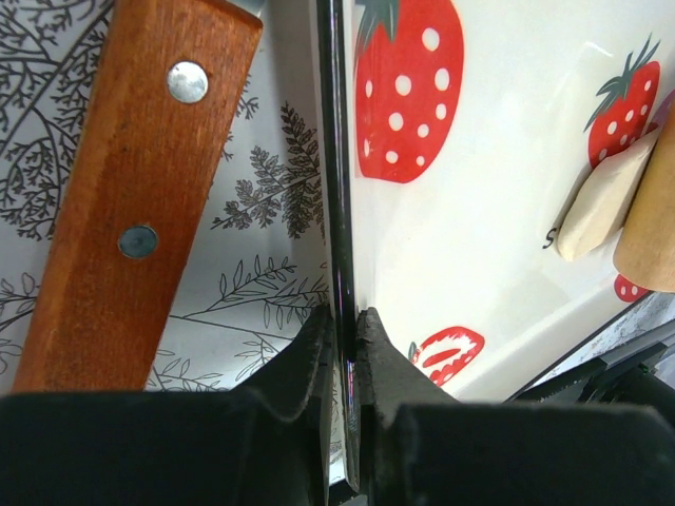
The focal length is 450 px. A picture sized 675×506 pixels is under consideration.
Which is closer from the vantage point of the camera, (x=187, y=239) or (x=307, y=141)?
(x=187, y=239)

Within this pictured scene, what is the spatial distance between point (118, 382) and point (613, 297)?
12.90 inches

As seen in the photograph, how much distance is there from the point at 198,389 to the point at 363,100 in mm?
95

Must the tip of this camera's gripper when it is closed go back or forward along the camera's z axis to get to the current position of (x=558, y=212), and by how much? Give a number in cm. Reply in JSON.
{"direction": "forward", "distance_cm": 5.3}

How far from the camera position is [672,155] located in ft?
0.66

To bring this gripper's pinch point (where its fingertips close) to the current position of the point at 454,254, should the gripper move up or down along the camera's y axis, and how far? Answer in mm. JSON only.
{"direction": "up", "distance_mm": 20}

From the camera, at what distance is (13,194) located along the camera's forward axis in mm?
84

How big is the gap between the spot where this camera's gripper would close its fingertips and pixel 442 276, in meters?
0.05

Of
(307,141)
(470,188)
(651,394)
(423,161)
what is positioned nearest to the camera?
(307,141)

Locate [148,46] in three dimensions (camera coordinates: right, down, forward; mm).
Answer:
(-29, -32, 71)

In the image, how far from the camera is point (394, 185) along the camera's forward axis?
0.14 m

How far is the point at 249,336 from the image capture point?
13.7 cm

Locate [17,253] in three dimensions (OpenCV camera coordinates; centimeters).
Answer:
(-6.2, 0.0, 8.9)

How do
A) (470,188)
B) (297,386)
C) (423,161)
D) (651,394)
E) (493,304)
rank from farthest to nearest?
(651,394) → (493,304) → (470,188) → (423,161) → (297,386)

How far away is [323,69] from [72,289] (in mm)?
67

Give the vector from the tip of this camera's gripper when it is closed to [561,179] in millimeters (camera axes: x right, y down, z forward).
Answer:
(93, -51, 40)

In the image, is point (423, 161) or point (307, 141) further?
point (423, 161)

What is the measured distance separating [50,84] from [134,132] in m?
0.02

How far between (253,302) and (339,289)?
2.5 cm

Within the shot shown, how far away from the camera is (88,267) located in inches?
3.27

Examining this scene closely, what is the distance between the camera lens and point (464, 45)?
0.12 meters

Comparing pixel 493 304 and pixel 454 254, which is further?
pixel 493 304

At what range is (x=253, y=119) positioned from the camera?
0.10m

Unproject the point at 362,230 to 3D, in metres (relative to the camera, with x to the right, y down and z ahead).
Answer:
(0.007, -0.007, 0.136)

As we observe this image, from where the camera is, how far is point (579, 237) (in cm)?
21.1

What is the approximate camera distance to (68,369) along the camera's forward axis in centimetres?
9.1

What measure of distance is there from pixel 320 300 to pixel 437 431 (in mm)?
116
